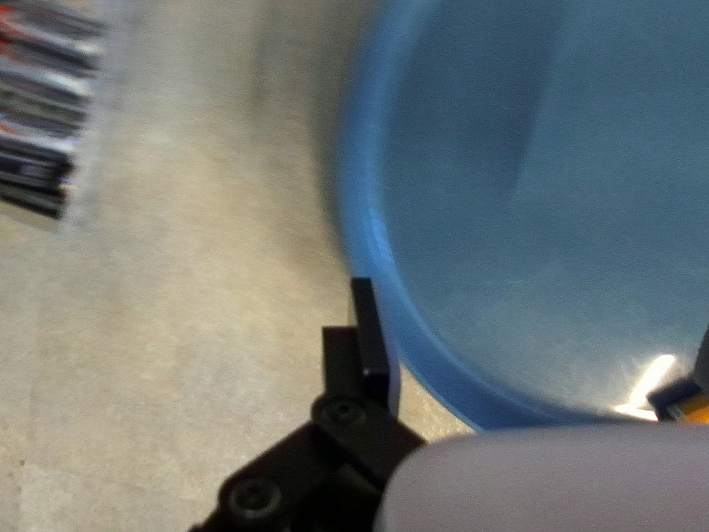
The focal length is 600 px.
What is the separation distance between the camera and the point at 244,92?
22.7cm

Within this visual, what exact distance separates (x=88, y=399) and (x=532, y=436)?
228 millimetres

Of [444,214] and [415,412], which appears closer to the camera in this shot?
[444,214]

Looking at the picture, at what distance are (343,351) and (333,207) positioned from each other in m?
0.116

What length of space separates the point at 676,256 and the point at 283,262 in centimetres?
15.0

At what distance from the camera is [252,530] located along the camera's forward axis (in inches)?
3.50

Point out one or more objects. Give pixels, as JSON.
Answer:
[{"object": "orange-and-black battery", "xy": [700, 407]}]

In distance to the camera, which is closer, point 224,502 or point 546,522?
point 546,522

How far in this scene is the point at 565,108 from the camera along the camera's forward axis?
0.224 meters

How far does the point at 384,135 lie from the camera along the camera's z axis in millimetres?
224

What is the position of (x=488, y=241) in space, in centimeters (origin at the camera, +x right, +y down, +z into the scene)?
(5.1, -0.9, 23.4)

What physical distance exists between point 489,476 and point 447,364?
0.165 metres

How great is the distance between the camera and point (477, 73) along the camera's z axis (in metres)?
0.222

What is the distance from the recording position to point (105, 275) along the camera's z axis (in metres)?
0.244

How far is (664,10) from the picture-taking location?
0.714 ft

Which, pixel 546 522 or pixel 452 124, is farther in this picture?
pixel 452 124

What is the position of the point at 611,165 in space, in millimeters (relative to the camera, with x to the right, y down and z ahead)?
(94, -37, 228)

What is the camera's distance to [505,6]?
8.58 inches
